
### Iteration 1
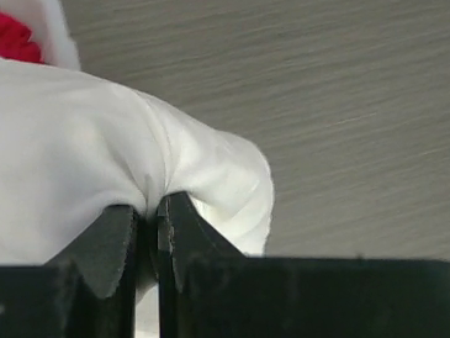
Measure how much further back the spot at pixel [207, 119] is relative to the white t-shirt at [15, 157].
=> Approximately 32.8cm.

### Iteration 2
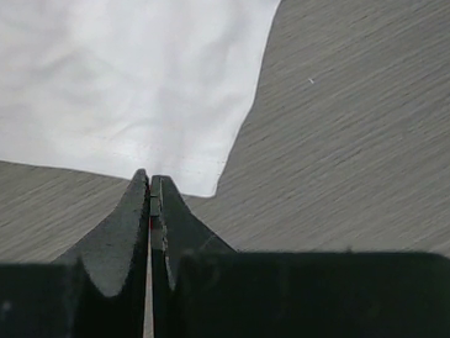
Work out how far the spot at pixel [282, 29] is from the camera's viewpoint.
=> Approximately 25.6cm.
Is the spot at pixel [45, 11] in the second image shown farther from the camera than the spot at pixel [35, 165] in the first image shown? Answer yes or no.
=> Yes.

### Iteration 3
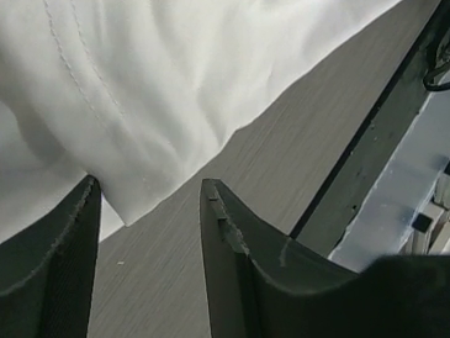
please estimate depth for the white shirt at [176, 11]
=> Approximately 13.4cm.
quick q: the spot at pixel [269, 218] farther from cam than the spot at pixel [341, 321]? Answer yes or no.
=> Yes.
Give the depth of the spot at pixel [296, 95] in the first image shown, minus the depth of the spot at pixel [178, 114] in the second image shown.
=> 26.3cm.

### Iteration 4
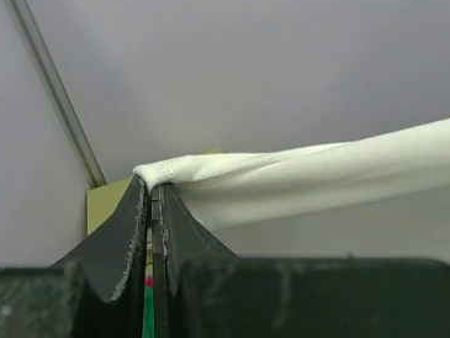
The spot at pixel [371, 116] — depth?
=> Approximately 95.3cm.
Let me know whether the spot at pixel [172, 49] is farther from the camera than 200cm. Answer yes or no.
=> No.
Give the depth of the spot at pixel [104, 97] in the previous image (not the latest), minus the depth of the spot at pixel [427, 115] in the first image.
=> -39.8cm.
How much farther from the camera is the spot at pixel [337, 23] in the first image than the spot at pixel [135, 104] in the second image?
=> 28.0cm.
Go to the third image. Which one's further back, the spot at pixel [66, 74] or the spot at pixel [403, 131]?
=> The spot at pixel [403, 131].
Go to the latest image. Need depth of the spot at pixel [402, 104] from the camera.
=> Approximately 94.6cm.
